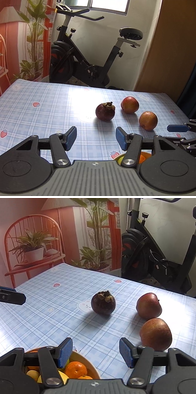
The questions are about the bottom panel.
d(the blue plaid tablecloth located at <50, 317>, the dark purple mangosteen located at <103, 303>) (cm): 15.3
distance between the spot at pixel <164, 316> and the cream bowl located at <90, 365> (cm): 23.0
measured depth of the blue plaid tablecloth located at <50, 317> (cm): 37.2
the spot at pixel <64, 322> depth (from camera) (cm): 34.9
d(the spot at pixel <180, 310>, the spot at pixel <3, 304>) (cm): 59.2
depth to the cream bowl located at <90, 365> (cm): 21.5
